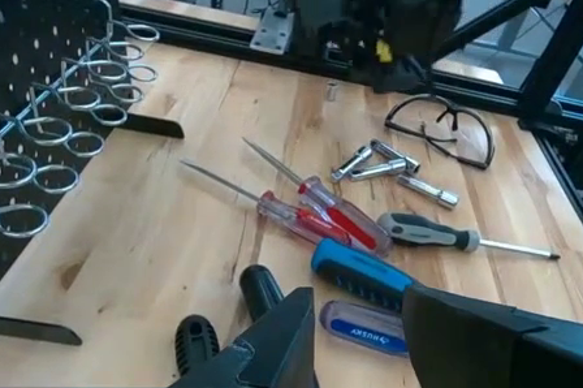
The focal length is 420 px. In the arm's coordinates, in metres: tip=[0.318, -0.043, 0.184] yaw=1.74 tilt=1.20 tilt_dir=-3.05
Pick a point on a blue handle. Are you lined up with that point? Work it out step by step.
Blue handle: at (352, 268)
Where the gripper would land if it went straight down: below the picture
Error right in the picture ≈ 0.043 m
Error up in the picture ≈ 0.170 m
Picture right, in the arm's axes = (cos(yaw), sin(yaw)) = (cos(1.74), sin(1.74)) = (-0.168, 0.986)
Picture up, in the arm's axes = (-sin(yaw), cos(yaw)) = (-0.986, -0.168)
Move = error right × picture right + error up × picture up = 0.043 × (-0.168, 0.986) + 0.170 × (-0.986, -0.168) = (-0.175, 0.014) m
Goal = tip + move = (0.318, -0.043) + (-0.175, 0.014) = (0.143, -0.029) m
Length of the move = √((-0.175)² + 0.014²) = 0.176 m
Lined up (within 0.02 m)? 0.176 ≥ 0.02, so no
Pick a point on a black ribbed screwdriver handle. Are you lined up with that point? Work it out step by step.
Black ribbed screwdriver handle: at (259, 284)
Where the gripper would land if it went straight down: below the picture
Error right in the picture ≈ -0.029 m
Error up in the picture ≈ 0.145 m
Picture right, in the arm's axes = (cos(yaw), sin(yaw)) = (cos(1.74), sin(1.74)) = (-0.168, 0.986)
Picture up, in the arm's axes = (-sin(yaw), cos(yaw)) = (-0.986, -0.168)
Move = error right × picture right + error up × picture up = -0.029 × (-0.168, 0.986) + 0.145 × (-0.986, -0.168) = (-0.138, -0.053) m
Goal = tip + move = (0.318, -0.043) + (-0.138, -0.053) = (0.180, -0.096) m
Length of the move = √((-0.138)² + (-0.053)²) = 0.148 m
Lined up (within 0.02 m)? 0.148 ≥ 0.02, so no
